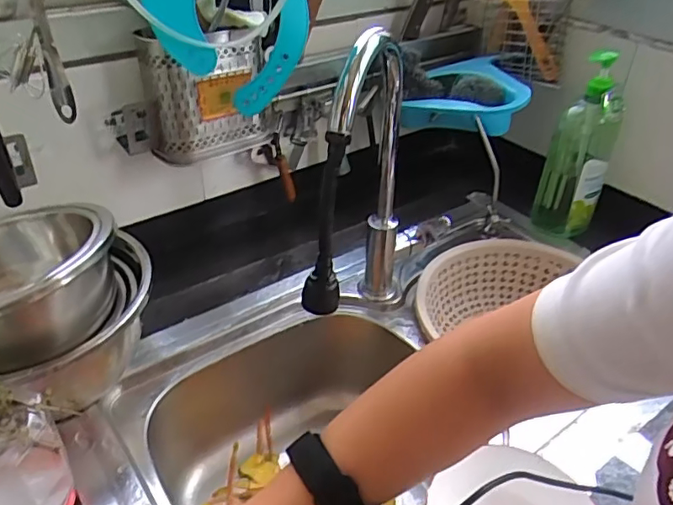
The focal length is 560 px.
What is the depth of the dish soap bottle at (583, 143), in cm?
89.5
